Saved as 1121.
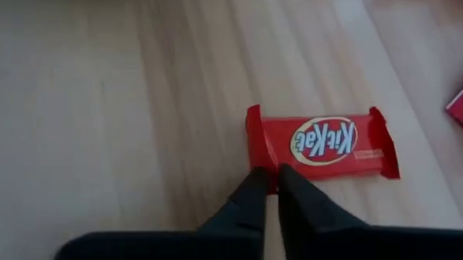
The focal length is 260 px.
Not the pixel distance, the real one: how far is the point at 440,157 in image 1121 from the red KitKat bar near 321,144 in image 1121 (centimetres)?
It comes to 7.7cm.
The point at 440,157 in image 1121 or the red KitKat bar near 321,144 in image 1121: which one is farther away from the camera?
That would be the point at 440,157 in image 1121.
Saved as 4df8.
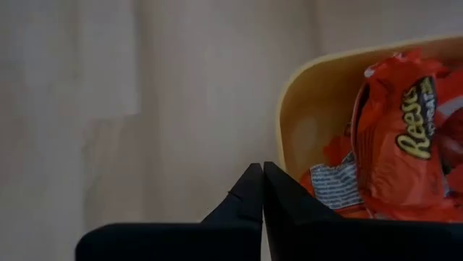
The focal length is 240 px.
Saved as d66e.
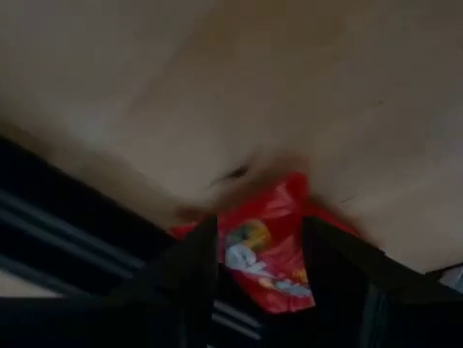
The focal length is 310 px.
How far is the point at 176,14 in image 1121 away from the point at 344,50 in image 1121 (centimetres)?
Somewhere around 9.2cm.
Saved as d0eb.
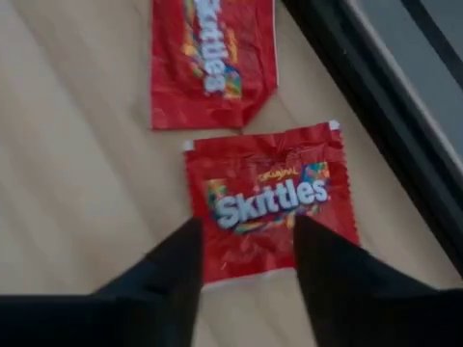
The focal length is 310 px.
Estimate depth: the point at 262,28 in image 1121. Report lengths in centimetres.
I'd estimate 13.5cm.
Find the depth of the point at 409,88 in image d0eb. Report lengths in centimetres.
About 17.3cm.
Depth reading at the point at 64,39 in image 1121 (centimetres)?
11.4cm, roughly.
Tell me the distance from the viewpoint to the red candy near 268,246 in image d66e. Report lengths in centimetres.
Close to 11.4cm.
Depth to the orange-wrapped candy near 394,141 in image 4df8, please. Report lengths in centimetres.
Its depth is about 10.3cm.
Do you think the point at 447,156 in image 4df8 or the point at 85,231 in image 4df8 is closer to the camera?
The point at 447,156 in image 4df8 is closer to the camera.
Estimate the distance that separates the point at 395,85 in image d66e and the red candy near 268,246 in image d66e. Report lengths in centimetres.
The distance is about 6.6cm.
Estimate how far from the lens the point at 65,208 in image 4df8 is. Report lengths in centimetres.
I'd say 16.7cm.
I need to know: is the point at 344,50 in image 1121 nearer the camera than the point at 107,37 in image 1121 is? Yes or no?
No
